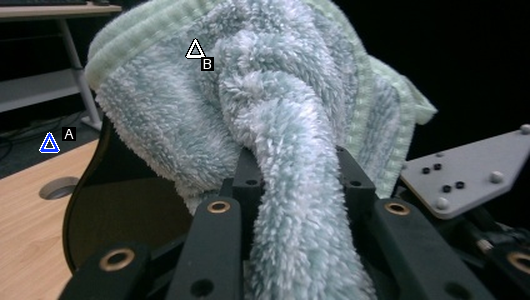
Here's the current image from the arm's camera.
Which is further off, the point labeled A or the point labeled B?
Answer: point labeled A
